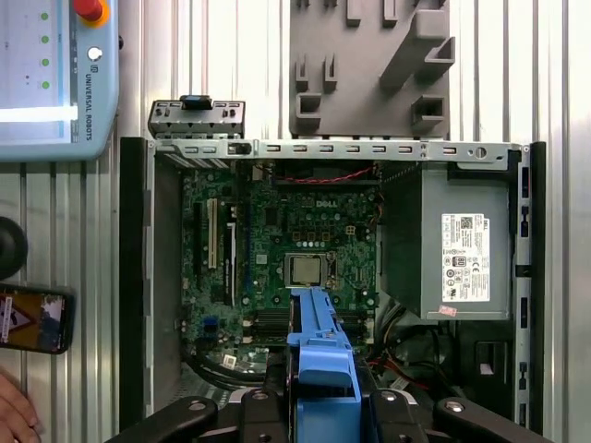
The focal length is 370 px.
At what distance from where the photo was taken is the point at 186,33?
0.475 m

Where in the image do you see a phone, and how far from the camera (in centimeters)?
[32, 318], 46.0 centimeters

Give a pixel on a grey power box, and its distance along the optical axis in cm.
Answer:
(462,232), 31.9 cm

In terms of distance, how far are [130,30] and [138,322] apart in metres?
0.388

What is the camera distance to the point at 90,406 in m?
0.475

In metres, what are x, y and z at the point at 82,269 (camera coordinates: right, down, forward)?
(-0.278, 0.057, 0.473)

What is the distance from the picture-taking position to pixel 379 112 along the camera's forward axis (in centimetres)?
47.0

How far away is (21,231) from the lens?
18.52 inches

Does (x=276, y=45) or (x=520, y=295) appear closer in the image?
(x=520, y=295)

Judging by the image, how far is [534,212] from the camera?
0.307m

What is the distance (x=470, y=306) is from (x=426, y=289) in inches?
1.67

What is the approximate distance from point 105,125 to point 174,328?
0.254 metres

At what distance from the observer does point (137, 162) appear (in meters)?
0.303

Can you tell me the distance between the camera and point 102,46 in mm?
430

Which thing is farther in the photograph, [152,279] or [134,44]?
[134,44]

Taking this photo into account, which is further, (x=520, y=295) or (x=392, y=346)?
(x=392, y=346)

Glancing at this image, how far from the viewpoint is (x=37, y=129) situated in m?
0.439

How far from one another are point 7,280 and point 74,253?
0.309 feet

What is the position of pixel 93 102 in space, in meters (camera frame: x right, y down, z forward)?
(-0.241, -0.147, 0.431)
